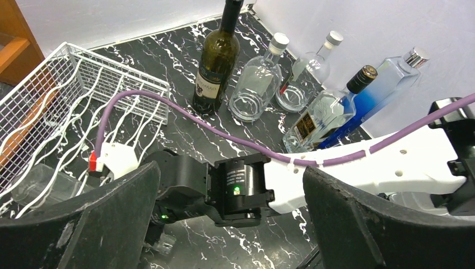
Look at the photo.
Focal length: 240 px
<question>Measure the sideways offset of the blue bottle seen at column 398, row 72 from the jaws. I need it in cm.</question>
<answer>right: 30.4</answer>
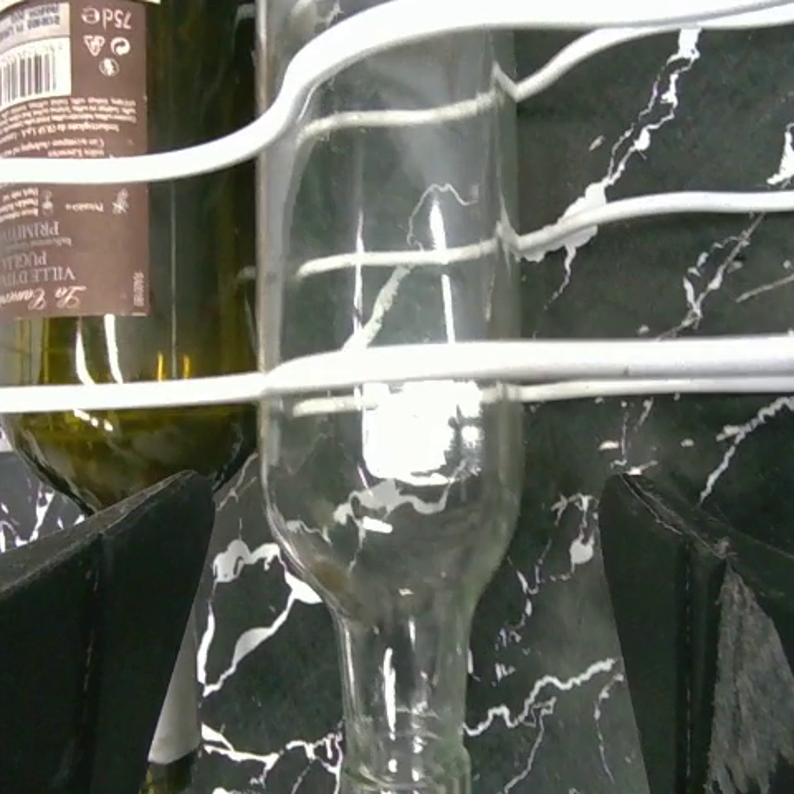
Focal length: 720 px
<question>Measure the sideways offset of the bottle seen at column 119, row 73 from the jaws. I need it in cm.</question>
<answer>left: 6.9</answer>
